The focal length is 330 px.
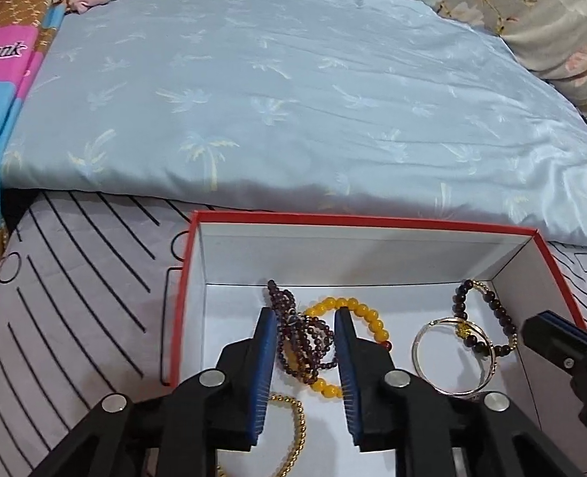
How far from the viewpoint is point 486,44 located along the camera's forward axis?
72.6cm

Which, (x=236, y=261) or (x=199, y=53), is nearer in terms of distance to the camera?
(x=236, y=261)

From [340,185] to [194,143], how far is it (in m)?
0.108

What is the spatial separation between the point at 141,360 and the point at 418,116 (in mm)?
335

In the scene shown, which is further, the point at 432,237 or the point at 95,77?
the point at 95,77

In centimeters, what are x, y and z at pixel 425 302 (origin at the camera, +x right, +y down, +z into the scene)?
(9.2, 4.5, 21.4)

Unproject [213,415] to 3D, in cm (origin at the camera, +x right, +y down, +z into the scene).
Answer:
(-1.9, 4.3, 6.9)

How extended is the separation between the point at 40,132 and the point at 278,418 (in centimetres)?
27.7

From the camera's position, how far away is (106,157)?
0.658 feet

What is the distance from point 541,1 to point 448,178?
39.05 inches

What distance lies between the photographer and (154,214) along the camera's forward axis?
8.73 inches

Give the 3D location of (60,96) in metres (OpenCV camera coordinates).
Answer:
(-0.227, -0.134, 0.237)

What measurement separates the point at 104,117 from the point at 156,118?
48 millimetres

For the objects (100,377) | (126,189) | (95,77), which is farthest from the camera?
(95,77)

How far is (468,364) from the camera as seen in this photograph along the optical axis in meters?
0.187

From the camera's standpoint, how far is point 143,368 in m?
0.156

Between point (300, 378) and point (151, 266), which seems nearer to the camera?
point (300, 378)

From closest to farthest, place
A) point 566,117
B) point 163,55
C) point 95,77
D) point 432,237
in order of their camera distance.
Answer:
point 432,237 < point 95,77 < point 163,55 < point 566,117

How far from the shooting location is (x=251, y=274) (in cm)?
19.2

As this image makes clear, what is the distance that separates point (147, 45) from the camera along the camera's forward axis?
0.322 metres

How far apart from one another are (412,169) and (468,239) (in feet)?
0.285

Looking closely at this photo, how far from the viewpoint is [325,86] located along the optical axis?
315 mm

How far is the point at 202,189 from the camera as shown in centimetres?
20.9
